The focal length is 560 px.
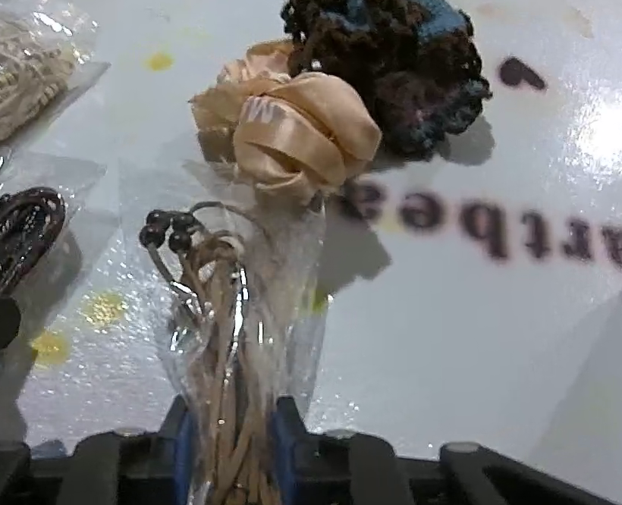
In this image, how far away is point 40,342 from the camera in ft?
0.640

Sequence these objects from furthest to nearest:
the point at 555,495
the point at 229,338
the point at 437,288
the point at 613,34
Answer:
the point at 613,34, the point at 437,288, the point at 229,338, the point at 555,495

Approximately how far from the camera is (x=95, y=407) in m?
0.185

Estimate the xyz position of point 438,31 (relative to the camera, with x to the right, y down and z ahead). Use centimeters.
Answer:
(5.5, -9.2, 22.0)

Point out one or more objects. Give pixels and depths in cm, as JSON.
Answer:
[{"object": "worktop", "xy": [567, 108], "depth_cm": 27.3}]

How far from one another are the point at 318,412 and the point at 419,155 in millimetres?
124

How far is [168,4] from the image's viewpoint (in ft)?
0.986

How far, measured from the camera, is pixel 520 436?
187 mm

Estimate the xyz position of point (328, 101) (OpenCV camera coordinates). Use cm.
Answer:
(0.7, -5.1, 18.7)

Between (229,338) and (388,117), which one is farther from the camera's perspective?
(388,117)

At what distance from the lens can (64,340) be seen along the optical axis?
196 millimetres

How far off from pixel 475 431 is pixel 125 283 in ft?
0.467

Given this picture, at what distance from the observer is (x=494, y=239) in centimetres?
22.8

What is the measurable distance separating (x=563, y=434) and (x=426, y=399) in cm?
5.6

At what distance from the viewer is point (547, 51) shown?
29.6 centimetres

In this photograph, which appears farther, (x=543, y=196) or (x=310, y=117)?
(x=543, y=196)

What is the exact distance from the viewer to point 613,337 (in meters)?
0.208

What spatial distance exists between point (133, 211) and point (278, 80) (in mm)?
80
